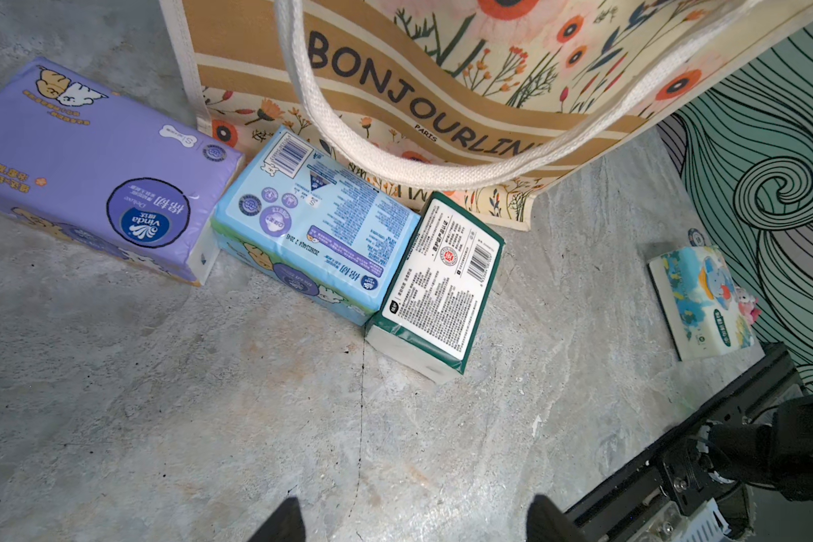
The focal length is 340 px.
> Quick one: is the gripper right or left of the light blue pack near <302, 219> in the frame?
Right
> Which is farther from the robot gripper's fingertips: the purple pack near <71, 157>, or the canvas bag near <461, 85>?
The purple pack
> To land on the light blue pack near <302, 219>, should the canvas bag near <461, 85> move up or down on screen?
Down
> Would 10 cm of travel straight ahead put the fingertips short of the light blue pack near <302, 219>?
Yes
